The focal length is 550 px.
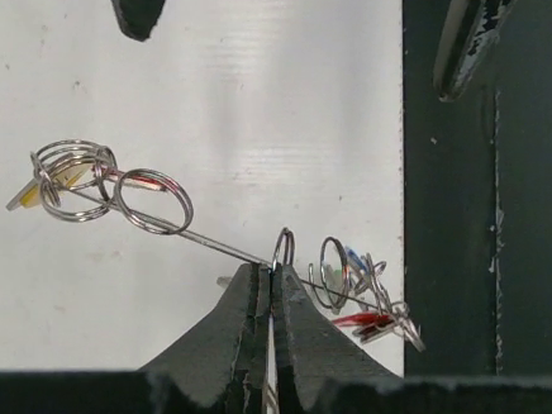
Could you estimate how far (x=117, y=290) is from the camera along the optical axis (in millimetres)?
366

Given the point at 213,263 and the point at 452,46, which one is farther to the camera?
the point at 213,263

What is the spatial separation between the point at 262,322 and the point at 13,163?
0.316m

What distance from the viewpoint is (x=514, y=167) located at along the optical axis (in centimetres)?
36.1

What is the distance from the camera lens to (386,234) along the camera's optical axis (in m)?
0.363

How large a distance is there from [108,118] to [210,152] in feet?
0.233

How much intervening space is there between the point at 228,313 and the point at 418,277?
28.0 cm

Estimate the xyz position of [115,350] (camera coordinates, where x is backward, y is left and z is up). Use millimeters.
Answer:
(-367, 107, -96)

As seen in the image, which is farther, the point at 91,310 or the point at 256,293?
the point at 91,310

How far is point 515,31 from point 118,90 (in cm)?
26.4

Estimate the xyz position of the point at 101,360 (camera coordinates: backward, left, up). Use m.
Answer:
(-0.367, 0.116, -0.102)

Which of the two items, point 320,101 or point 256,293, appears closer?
point 256,293

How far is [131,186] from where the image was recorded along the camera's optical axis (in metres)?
0.364

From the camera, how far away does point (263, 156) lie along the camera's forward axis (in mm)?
363

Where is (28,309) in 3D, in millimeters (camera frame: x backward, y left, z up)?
(-367, 166, -69)

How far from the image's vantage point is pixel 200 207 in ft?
1.193

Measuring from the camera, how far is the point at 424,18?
360mm

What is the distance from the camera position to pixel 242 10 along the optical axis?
0.360 metres

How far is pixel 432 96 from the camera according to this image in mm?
362

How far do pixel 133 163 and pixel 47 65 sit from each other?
0.086 m

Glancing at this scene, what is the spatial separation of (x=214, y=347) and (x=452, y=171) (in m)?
0.306
